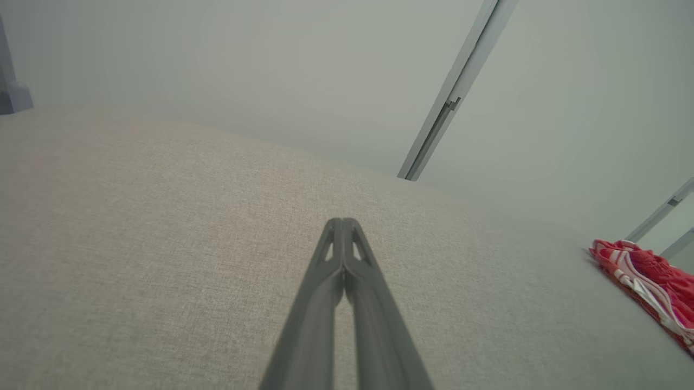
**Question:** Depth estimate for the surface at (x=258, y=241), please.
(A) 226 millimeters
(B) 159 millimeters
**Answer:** (A)

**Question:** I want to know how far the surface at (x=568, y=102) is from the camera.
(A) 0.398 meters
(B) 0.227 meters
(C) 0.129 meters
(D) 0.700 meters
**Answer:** (D)

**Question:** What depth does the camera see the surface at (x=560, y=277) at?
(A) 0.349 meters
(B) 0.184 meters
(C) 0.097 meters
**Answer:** (A)

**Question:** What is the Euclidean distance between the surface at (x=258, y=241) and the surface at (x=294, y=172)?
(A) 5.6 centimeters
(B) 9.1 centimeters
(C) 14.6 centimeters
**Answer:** (C)

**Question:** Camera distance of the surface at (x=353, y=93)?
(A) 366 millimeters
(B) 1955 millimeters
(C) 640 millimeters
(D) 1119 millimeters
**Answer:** (C)

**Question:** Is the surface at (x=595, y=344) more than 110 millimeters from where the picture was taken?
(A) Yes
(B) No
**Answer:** (A)

